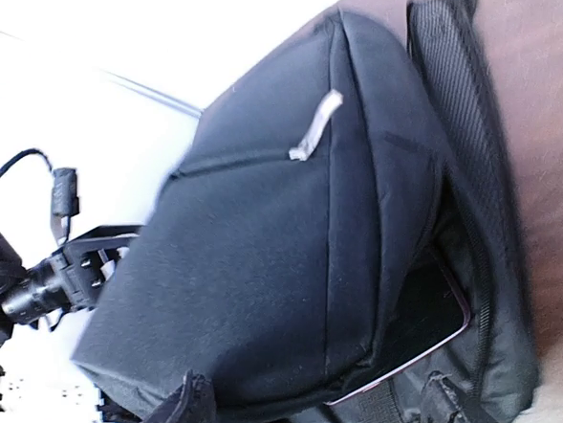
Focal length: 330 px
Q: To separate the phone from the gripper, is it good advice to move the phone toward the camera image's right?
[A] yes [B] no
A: [A] yes
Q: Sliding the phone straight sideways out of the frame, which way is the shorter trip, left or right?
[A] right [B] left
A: [A] right
